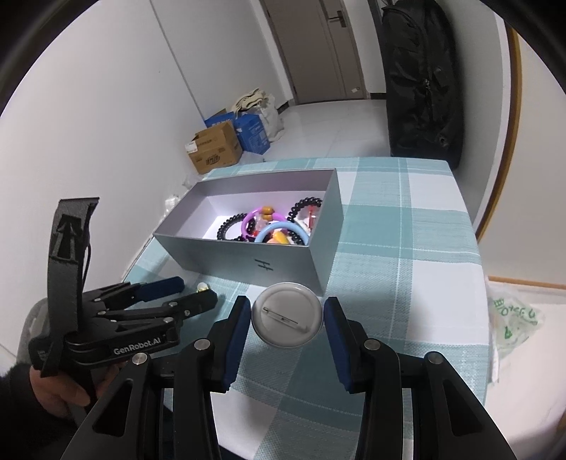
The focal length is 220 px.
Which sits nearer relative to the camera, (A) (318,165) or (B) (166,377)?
(B) (166,377)

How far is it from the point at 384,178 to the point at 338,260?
0.144 meters

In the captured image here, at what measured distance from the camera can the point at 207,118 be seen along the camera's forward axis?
4.000 ft

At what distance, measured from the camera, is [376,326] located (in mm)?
146

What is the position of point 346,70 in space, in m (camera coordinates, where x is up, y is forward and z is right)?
(1.833, 1.674, 0.608)

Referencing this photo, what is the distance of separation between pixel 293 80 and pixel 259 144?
1.378 metres

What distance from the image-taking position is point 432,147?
328 mm

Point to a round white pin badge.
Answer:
(287, 315)

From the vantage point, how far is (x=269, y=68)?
172.8 cm

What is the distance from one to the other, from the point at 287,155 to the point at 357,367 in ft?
4.590

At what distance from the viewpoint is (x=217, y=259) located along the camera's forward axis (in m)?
0.189

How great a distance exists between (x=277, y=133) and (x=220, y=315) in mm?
1678

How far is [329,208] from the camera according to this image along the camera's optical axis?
0.172 m

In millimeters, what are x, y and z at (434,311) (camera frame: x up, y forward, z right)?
(-51, 136, 113)

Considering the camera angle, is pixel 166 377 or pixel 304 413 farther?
pixel 304 413

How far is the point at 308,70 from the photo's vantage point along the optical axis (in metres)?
1.809

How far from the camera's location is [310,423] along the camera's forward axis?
0.364ft
